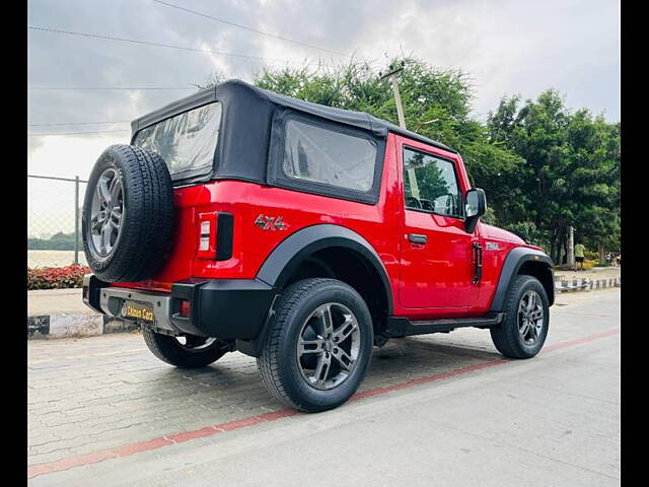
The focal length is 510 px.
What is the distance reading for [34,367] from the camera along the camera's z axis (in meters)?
4.70

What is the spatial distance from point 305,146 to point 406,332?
1.68 metres

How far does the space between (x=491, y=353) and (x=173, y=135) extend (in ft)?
13.7

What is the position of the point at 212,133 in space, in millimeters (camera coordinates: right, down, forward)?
(-754, -740, 3422)

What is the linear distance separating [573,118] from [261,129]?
2581cm

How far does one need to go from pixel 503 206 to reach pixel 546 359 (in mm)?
20773

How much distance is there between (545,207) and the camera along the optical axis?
2414 centimetres

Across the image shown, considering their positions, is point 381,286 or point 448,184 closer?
point 381,286

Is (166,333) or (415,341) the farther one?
(415,341)

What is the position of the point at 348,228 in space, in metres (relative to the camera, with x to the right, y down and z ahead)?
(0.17, -0.11, 3.66)

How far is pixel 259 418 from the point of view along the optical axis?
10.9ft

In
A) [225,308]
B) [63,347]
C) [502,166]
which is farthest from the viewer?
[502,166]

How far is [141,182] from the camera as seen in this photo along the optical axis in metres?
3.14

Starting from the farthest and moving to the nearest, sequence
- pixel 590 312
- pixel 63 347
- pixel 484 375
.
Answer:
pixel 590 312, pixel 63 347, pixel 484 375

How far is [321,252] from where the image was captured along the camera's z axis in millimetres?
3736

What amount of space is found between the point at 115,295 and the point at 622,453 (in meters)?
3.24

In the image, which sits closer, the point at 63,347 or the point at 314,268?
the point at 314,268

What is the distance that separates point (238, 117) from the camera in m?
3.26

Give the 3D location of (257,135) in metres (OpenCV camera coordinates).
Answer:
(-0.44, -0.70, 3.30)

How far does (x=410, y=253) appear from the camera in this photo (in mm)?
4152

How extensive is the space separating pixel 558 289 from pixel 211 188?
48.6 feet

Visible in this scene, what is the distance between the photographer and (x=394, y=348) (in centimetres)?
597

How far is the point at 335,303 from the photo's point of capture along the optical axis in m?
3.50
